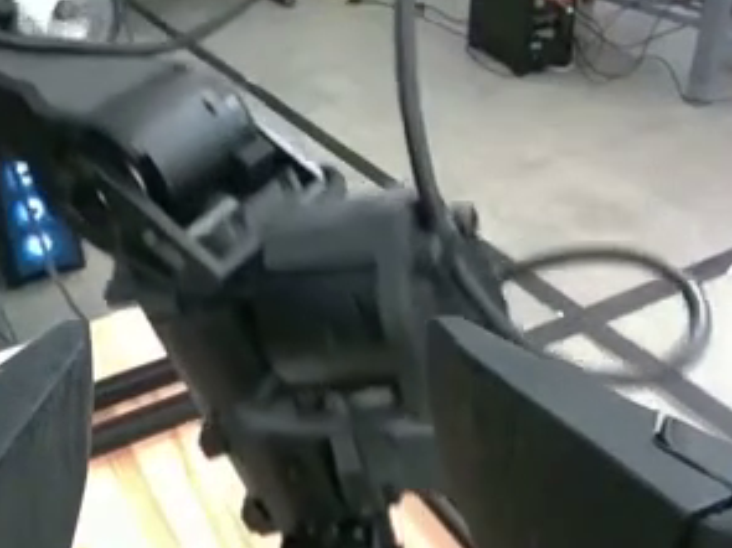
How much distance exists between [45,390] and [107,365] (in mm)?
739

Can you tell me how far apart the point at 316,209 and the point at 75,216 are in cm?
8.7

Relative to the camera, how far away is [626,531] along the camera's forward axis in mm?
73

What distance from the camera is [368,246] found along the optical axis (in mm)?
259

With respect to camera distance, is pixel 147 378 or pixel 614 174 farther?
pixel 614 174

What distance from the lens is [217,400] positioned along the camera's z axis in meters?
0.312

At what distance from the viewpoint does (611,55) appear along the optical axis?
3767mm

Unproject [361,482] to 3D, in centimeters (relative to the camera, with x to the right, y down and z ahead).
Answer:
(-0.4, 8.1, 32.5)

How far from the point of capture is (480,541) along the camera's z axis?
0.323 ft

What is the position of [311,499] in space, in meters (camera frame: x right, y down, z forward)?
(-0.023, 0.090, 0.330)

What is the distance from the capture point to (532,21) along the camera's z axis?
3.567 metres

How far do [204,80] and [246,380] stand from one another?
0.115 meters

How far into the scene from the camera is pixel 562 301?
2.338 meters

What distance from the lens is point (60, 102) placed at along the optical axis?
0.279 metres

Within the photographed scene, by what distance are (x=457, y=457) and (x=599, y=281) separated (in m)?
2.399

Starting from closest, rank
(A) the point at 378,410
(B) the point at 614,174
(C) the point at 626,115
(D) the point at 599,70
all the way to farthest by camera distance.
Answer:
(A) the point at 378,410 → (B) the point at 614,174 → (C) the point at 626,115 → (D) the point at 599,70

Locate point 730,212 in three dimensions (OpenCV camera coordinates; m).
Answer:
(1.089, -0.197, 2.727)

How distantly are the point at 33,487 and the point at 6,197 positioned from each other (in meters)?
2.284

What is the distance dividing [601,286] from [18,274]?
1.665 metres

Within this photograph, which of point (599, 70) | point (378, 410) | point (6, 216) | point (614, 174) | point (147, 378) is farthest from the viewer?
point (599, 70)

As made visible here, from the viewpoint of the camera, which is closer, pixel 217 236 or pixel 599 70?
pixel 217 236

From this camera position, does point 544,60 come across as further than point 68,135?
Yes

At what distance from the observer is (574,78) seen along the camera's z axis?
11.864 ft
